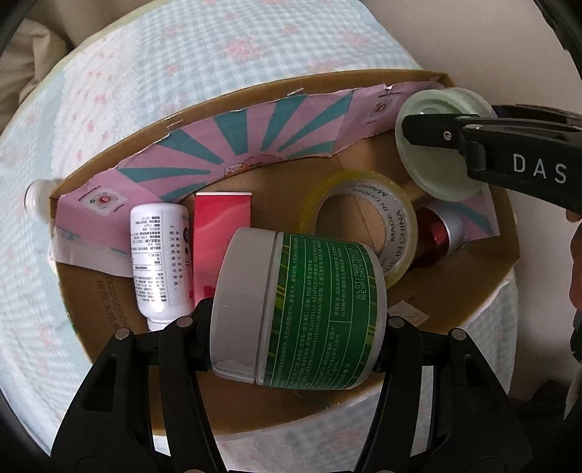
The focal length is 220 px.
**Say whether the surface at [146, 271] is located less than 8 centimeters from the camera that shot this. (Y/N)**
N

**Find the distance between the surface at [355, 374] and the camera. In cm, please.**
Approximately 6.8 centimeters

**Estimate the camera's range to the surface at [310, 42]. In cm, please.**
Approximately 22.5 centimeters

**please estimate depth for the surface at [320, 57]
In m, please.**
Approximately 0.222 meters

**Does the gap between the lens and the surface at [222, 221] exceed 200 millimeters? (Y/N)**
N

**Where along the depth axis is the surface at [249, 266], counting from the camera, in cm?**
Approximately 7.9 centimeters

